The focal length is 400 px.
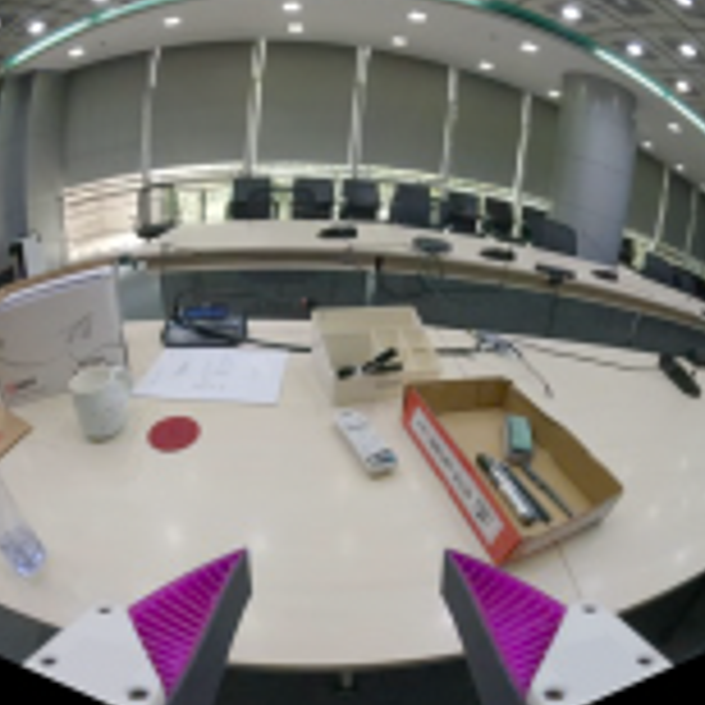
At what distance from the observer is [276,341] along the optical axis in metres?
0.935

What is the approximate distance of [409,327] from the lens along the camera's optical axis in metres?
0.831

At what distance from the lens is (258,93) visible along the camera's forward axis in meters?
4.300

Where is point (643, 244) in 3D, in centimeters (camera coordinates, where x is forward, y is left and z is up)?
(606.1, -565.2, 234.5)

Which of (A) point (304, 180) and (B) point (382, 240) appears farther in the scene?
(A) point (304, 180)

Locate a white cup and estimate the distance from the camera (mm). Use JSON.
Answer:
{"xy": [103, 409], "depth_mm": 544}

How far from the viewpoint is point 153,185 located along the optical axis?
14.381ft

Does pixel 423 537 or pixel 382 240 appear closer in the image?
pixel 423 537

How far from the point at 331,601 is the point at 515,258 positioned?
219.1 centimetres

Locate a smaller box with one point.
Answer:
[373, 345]

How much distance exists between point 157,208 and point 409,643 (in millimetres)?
5398

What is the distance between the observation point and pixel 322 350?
29.28 inches

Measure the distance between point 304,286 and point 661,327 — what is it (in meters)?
3.021

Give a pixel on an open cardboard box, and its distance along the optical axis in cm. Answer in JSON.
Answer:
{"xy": [515, 464], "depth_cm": 59.7}

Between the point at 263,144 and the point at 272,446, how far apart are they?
510.3 cm

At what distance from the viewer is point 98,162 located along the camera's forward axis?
403.4 cm

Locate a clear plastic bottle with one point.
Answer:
(6, 496)

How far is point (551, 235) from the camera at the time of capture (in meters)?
3.356

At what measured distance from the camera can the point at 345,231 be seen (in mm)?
2159

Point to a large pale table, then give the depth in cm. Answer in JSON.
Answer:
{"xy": [295, 515], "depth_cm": 48.4}

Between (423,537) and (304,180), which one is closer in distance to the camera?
(423,537)

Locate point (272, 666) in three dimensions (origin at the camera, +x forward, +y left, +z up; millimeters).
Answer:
(297, 80, -304)
